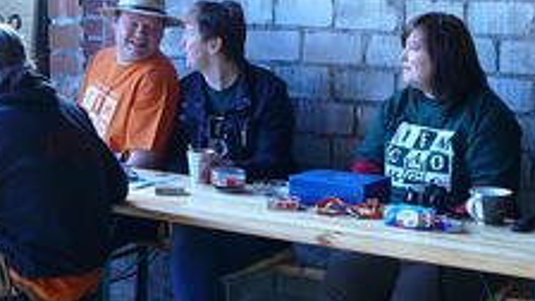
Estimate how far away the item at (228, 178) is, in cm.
388.7
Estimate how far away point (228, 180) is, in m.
3.86
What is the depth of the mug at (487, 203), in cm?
333.9
